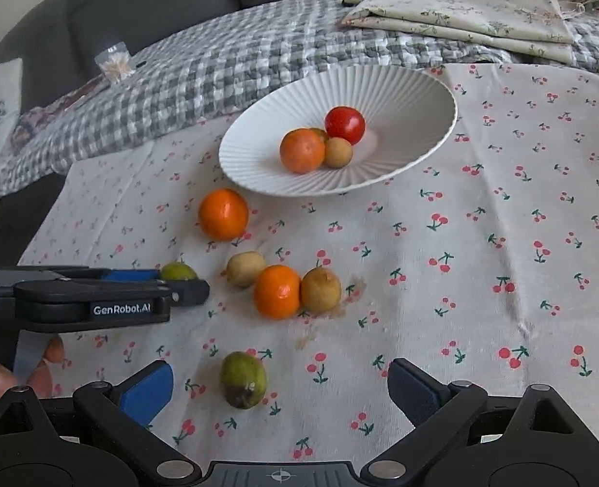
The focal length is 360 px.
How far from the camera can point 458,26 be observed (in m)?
0.360

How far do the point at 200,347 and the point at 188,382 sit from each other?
0.026 m

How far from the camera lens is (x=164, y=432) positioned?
0.198 meters

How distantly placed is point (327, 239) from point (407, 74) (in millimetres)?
199

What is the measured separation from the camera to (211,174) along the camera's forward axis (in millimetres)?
374

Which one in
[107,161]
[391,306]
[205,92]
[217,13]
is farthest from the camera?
[217,13]

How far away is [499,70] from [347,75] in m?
0.173

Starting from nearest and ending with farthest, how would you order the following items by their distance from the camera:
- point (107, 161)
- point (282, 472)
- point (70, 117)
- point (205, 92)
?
point (282, 472) → point (205, 92) → point (107, 161) → point (70, 117)

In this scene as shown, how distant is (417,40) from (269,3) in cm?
57.1

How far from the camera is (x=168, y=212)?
0.359 meters

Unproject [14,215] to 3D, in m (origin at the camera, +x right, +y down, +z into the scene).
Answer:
(-0.662, -0.083, 0.654)

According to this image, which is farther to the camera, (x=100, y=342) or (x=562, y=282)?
(x=100, y=342)

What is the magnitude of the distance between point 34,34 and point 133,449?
58.69 inches

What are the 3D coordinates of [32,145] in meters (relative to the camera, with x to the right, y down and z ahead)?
(-0.619, -0.250, 0.660)

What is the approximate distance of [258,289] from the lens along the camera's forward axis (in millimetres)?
222

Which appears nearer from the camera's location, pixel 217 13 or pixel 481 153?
pixel 481 153

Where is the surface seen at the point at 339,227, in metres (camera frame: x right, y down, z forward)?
(0.030, -0.012, 0.269)

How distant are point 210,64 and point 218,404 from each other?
1.489 ft

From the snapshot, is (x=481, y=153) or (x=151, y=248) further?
(x=151, y=248)

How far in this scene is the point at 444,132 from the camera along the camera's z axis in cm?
24.4

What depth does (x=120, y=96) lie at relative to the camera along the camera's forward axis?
514mm

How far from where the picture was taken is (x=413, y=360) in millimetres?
184

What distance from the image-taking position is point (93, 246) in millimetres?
367
